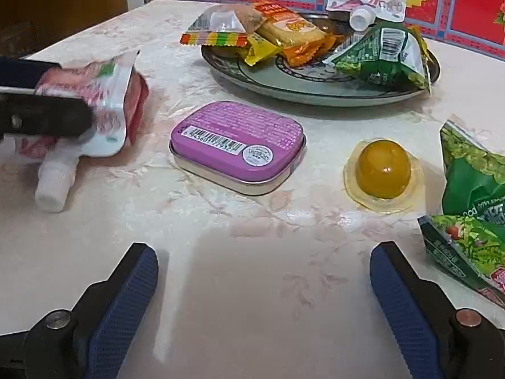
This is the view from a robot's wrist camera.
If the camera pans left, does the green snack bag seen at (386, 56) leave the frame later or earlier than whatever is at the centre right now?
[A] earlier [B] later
[A] earlier
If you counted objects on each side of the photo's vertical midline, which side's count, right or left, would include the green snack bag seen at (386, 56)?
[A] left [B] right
[B] right
